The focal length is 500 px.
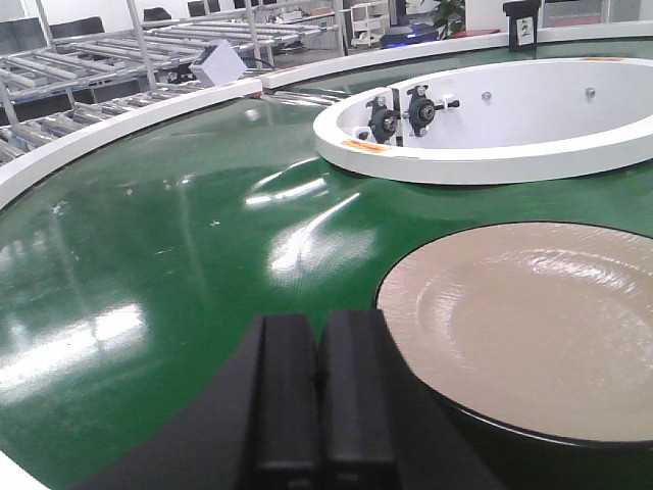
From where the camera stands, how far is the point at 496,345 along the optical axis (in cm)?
30.1

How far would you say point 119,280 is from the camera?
509 mm

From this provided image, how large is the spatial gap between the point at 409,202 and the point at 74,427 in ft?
1.299

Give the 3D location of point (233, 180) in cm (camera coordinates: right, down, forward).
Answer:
(-12.8, -6.5, 75.5)

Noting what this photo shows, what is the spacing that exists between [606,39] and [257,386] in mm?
1640

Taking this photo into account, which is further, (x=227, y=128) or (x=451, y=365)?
(x=227, y=128)

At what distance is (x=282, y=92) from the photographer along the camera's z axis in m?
1.356

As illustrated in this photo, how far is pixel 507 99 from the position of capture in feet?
3.559

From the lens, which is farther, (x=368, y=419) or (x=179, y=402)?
(x=179, y=402)

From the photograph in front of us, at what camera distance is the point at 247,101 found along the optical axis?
1.323 metres

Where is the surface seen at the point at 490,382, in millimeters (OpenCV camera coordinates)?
(92, 85, 271)

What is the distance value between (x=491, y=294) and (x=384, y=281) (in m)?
0.072

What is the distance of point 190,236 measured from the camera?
586mm

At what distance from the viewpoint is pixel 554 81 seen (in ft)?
3.400

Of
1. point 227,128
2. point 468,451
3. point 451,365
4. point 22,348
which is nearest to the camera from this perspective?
point 468,451

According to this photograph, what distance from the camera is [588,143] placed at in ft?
1.864

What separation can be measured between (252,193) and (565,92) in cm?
71.8

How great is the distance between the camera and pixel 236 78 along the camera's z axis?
183.9 cm

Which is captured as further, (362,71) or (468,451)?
(362,71)

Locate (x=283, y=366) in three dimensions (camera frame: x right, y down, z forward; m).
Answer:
(-0.007, 0.028, 0.097)

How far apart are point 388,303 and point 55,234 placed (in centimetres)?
50.5

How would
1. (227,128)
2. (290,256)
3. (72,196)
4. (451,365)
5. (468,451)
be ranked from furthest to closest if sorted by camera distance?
1. (227,128)
2. (72,196)
3. (290,256)
4. (451,365)
5. (468,451)

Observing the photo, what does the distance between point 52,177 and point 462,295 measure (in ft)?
2.705
